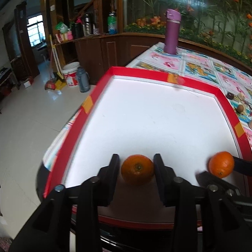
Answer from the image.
Q1. Estimate depth: the surface at <146, 29>.
A1. 994 mm

Q2. Estimate depth: the purple flask seen at <172, 32>.
A2. 361 mm

Q3. Estimate depth: the surface at <127, 93>.
A3. 220 mm

Q4. Estimate depth: the surface at <60, 57>.
A4. 1471 mm

Q5. Estimate depth: the surface at <155, 57>.
A5. 379 mm

Q6. Estimate depth: the surface at <77, 172>.
A6. 124 mm

